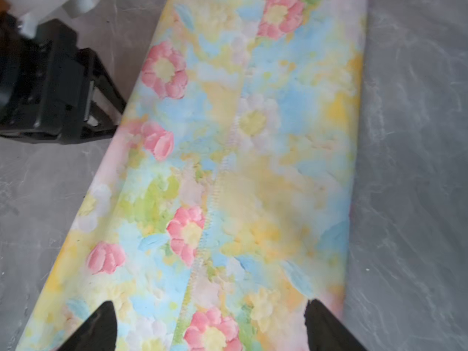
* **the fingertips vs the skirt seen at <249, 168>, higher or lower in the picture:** Lower.
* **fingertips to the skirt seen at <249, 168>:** 5.2 in.
